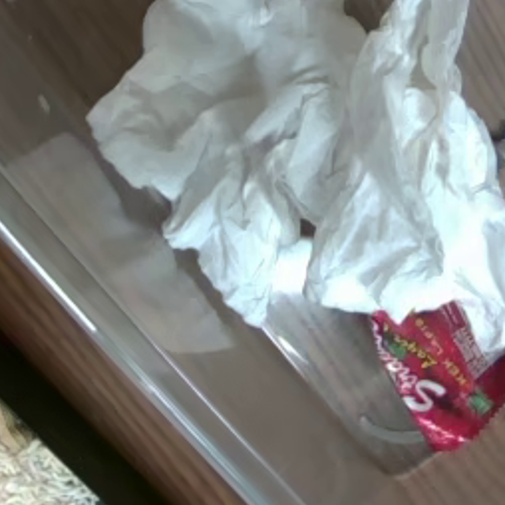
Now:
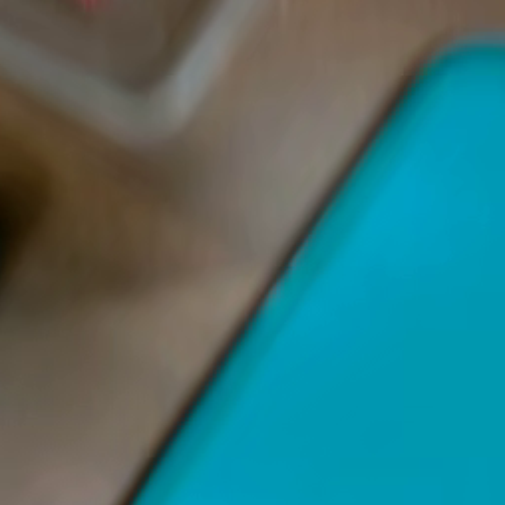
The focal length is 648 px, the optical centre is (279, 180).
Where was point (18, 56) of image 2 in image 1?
[287, 383]
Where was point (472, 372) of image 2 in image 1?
out of view
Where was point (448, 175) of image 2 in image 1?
out of view
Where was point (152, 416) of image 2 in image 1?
out of view
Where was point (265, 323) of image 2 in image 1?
out of view
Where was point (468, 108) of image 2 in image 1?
out of view
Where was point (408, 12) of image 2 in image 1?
out of view
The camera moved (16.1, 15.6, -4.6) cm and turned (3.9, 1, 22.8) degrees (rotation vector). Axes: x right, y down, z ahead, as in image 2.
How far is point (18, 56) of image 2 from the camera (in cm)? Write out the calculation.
Same point in image 1: (287, 383)
Lens distortion: small
Corrected for the turn = (287, 383) rotated by (-3.9, -1, -22.8) degrees = (365, 414)
Shift in y = 414 - 56 = 358 px
Pixels from centre = 414 - 180 = 234 px
Depth = (focal length · move down - pixels from centre · move ahead) / shift = (648 · 15.6 - 234 · (-4.6)) / 358 = (10108.8 - (-1076.4)) / 358 = 11185.2 / 358 = 31.2 cm
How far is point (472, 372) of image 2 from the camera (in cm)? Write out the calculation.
Same point in image 1: out of view, so can't triangulate
Depth ≈ 36.7 cm
